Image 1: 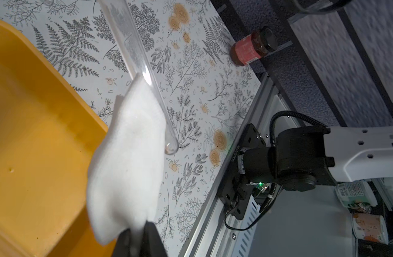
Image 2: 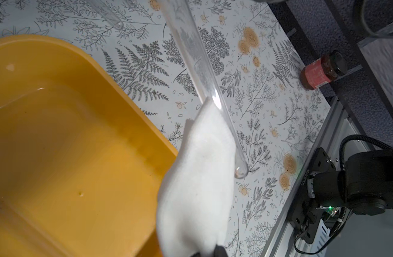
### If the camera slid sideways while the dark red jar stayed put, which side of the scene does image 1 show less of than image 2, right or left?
Left.

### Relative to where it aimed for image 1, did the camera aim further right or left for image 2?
Left.

